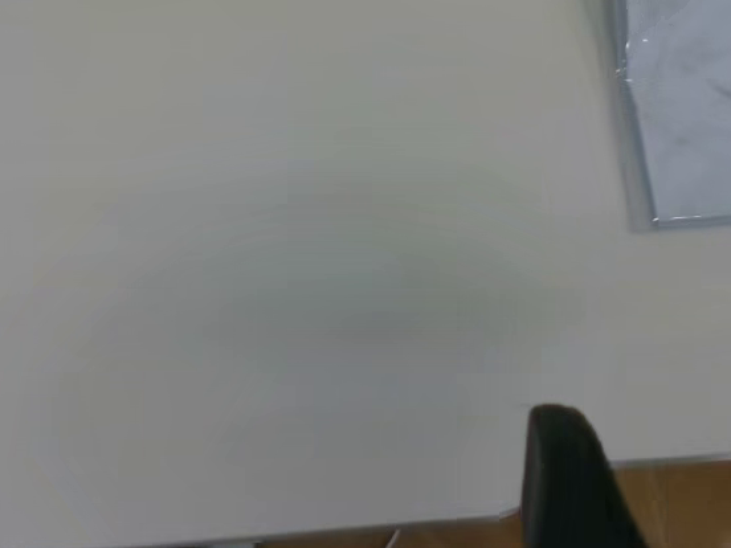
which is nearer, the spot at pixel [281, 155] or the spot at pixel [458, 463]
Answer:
spot at pixel [458, 463]
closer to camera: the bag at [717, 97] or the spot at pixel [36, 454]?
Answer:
spot at pixel [36, 454]
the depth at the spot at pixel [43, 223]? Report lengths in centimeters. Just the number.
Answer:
50.3
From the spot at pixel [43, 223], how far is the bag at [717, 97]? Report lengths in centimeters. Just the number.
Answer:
43.4
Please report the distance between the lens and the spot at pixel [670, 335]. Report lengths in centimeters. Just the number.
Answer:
46.8
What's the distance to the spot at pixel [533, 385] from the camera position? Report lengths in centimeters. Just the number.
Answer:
45.7
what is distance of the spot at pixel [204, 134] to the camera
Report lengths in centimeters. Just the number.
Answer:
52.7
